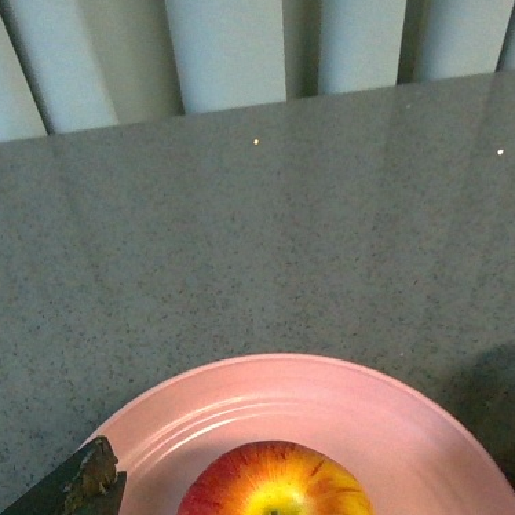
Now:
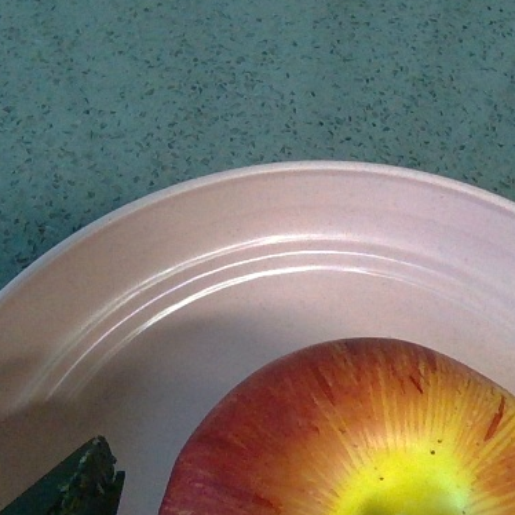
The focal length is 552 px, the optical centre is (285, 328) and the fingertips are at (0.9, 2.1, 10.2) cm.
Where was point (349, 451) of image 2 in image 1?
[253, 484]
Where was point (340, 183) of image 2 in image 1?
[272, 366]
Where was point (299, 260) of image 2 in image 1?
[254, 410]
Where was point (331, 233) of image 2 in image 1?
[270, 393]
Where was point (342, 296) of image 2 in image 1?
[278, 428]
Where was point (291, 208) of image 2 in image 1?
[246, 381]
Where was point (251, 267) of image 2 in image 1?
[226, 416]
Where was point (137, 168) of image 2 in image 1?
[158, 363]
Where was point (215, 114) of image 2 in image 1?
[204, 327]
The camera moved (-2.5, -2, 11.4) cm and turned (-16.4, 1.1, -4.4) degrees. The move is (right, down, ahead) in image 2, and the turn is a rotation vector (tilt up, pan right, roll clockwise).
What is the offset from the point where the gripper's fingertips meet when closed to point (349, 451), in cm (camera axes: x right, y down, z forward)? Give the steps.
In image 1: (253, 484)
Lens distortion: small
Without the rotation = (253, 484) rotated by (16.4, -1.1, 4.4) degrees = (238, 319)
Parallax in y = 319 − 451 = -132 px
Pixels from centre = 319 − 328 = -9 px
Depth = (focal length × move down − pixels from centre × move ahead) ÷ parallax = (552 × (-2) − (-9) × 11.4) ÷ (-132) = (-1104 − (-102.6)) ÷ (-132) = -1001.4 ÷ (-132) = 7.6 cm
Right of the camera = (x − centre x) × depth ÷ focal length = (349 − 285) × 7.6 ÷ 552 = 0.9 cm
Down from the camera = (y − centre y) × depth ÷ focal length = (451 − 328) × 7.6 ÷ 552 = 1.7 cm
From the fingertips = (right, down, depth) − fingertips = (0.9, 1.7, 7.6) − (0.9, 2.1, 10.2) = (0.0, -0.4, -2.6) cm
Is that point where the fingertips would close? maybe
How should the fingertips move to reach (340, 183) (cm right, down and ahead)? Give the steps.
In image 1: (272, 366)
Lens distortion: small
Without the rotation = (272, 366) rotated by (16.4, -1.1, 4.4) degrees = (264, 205)
Parallax in x = 264 − 340 = -76 px
Pixels from centre = 264 − 285 = -21 px
Depth = (focal length × move right − pixels from centre × move ahead) ÷ parallax = (552 × (-2.5) − (-21) × 11.4) ÷ (-76) = (-1380 − (-239.4)) ÷ (-76) = -1140.6 ÷ (-76) = 15.0 cm
Right of the camera = (x − centre x) × depth ÷ focal length = (340 − 285) × 15.0 ÷ 552 = 1.5 cm
Down from the camera = (y − centre y) × depth ÷ focal length = (183 − 328) × 15.0 ÷ 552 = -3.9 cm
From the fingertips = (right, down, depth) − fingertips = (1.5, -3.9, 15.0) − (0.9, 2.1, 10.2) = (0.6, -6.0, 4.8) cm
Is that point where the fingertips would close? no
